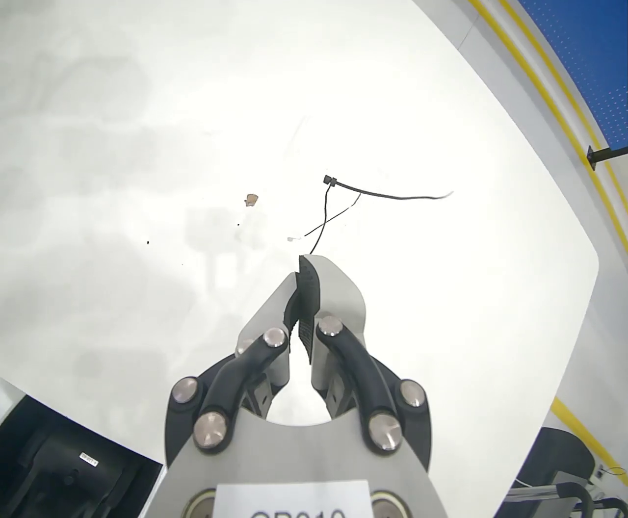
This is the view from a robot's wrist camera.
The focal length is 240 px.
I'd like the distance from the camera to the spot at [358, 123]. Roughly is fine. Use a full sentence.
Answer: The distance from the camera to the spot at [358, 123] is 26 centimetres.
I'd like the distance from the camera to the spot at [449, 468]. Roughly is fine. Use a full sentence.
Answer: The distance from the camera to the spot at [449, 468] is 29 centimetres.
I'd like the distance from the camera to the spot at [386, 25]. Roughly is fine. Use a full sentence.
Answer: The distance from the camera to the spot at [386, 25] is 29 centimetres.
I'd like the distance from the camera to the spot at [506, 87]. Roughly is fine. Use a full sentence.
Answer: The distance from the camera to the spot at [506, 87] is 128 centimetres.
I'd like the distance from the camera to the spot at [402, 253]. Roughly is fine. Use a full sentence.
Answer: The distance from the camera to the spot at [402, 253] is 28 centimetres.
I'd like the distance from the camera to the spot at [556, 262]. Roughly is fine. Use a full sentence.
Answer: The distance from the camera to the spot at [556, 262] is 37 centimetres.
